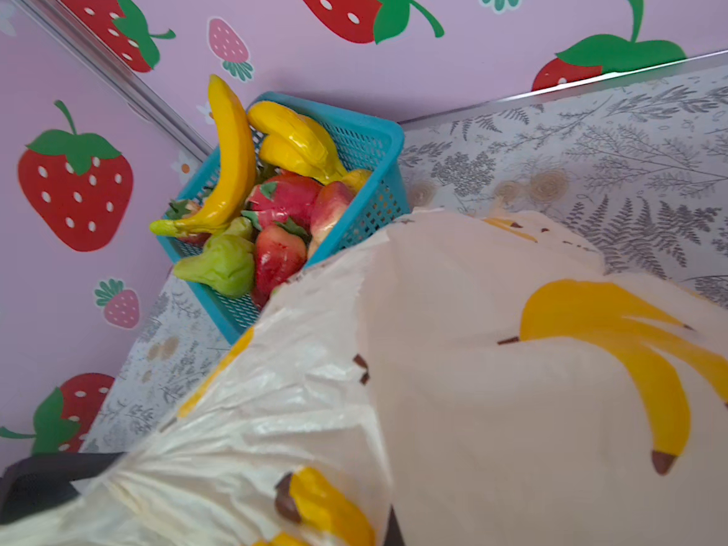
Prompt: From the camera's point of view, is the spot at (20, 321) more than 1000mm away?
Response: no

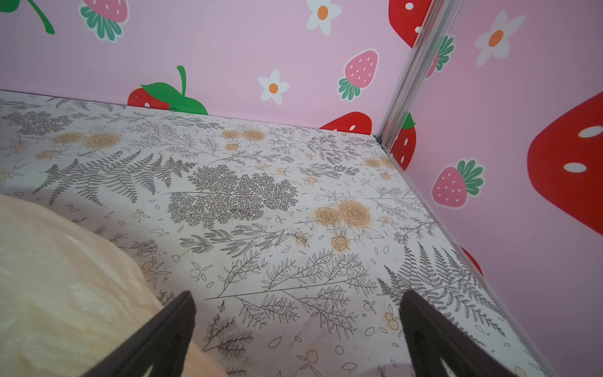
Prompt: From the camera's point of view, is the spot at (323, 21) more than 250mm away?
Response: yes

